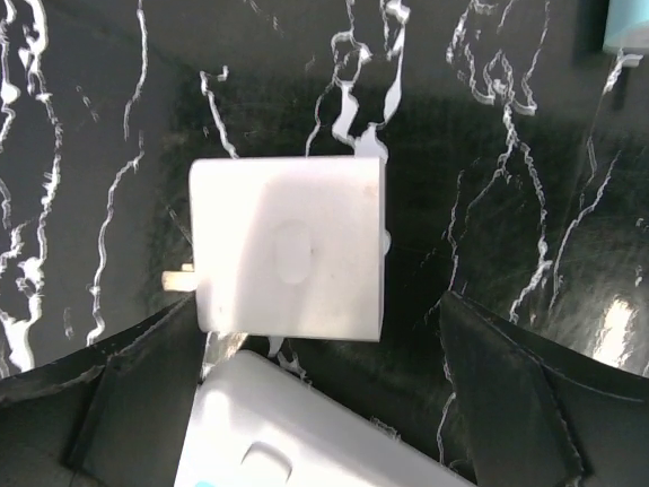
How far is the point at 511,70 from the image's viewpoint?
0.138 m

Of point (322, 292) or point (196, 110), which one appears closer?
point (322, 292)

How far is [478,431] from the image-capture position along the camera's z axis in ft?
0.365

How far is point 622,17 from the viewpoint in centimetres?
11.7

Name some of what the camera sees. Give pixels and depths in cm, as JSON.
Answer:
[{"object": "plug", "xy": [290, 250], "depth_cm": 12.5}]

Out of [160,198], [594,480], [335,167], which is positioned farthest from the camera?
[160,198]

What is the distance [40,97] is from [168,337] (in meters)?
0.119

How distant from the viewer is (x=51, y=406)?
0.212 feet

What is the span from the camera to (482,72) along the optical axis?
13.9cm

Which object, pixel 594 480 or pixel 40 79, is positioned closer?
pixel 594 480

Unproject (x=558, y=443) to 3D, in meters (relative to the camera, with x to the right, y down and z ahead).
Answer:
(0.039, 0.034, 0.073)

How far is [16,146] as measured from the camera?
0.172m

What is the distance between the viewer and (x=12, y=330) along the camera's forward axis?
185mm

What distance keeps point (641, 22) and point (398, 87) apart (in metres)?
0.066

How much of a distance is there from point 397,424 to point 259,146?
112 mm

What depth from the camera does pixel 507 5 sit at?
13.6 cm

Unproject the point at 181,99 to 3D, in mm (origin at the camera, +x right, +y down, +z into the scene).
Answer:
(-51, -51, 158)

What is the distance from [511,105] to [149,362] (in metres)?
0.128
